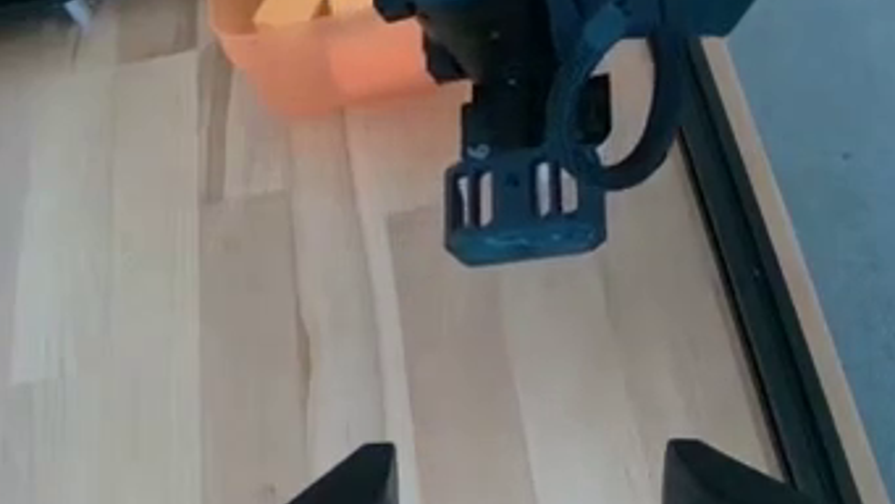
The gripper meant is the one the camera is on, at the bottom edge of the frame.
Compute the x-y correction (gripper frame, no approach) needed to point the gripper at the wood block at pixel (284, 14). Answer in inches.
3.8 in left, 2.4 in up

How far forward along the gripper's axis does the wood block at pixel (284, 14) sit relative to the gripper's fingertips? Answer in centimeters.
37.4 cm

